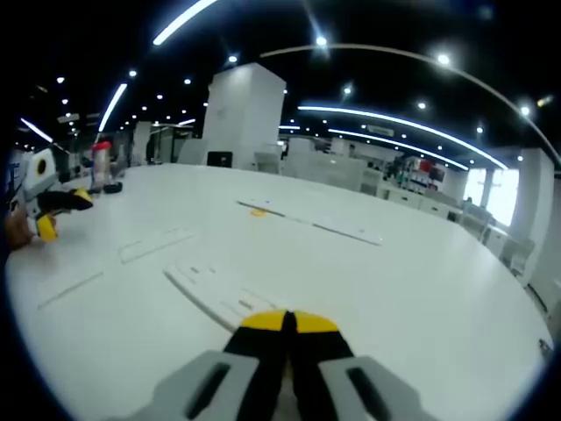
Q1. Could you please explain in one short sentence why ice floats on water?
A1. Ice floats because it is less dense than liquid water.

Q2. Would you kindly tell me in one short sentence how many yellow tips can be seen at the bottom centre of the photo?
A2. There are two yellow tips.

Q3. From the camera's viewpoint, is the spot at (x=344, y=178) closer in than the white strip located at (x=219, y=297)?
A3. no

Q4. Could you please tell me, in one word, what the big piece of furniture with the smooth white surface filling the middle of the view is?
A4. Table

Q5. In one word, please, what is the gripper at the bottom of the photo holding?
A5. Nothing

